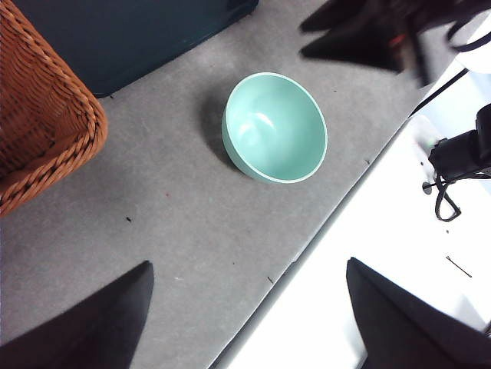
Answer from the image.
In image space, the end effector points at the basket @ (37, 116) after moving up.
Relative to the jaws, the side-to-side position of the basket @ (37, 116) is 18.4 centimetres left.
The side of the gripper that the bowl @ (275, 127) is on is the right.
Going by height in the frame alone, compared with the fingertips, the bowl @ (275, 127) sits higher.
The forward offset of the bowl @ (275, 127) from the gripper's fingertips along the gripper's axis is 30.8 centimetres.
